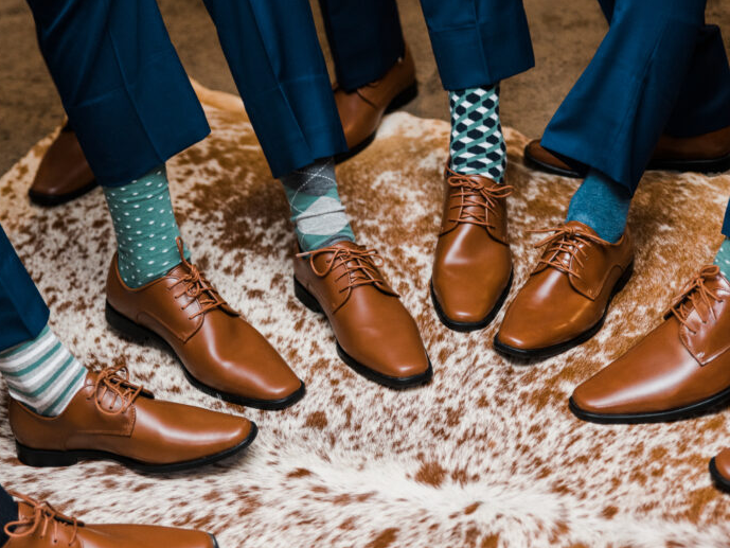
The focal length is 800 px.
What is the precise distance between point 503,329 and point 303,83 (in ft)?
1.64

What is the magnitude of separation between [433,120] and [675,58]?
2.06ft

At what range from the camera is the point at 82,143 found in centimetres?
127

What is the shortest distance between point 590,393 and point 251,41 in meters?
0.74

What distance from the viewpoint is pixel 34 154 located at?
5.91 ft

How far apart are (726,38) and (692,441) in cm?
149

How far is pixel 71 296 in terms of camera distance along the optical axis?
1.50m

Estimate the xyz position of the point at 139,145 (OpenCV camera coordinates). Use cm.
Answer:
(-34, -19, 125)

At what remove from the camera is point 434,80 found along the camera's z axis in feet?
7.30

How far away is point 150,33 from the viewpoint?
4.13 ft

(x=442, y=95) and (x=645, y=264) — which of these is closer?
(x=645, y=264)

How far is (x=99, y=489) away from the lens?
3.73 ft

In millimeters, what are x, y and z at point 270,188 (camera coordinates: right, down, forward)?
(-183, -167, 1597)

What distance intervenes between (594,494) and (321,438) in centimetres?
42

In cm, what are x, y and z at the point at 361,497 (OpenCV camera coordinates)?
(0, 30, 107)

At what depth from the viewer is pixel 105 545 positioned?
975 millimetres

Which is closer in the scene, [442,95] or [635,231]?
[635,231]

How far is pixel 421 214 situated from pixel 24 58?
1796 millimetres

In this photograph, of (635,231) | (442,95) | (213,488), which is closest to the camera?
(213,488)

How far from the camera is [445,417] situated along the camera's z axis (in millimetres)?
1164

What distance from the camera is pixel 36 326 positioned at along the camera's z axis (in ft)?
3.45

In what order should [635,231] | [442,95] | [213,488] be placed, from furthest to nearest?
[442,95] → [635,231] → [213,488]
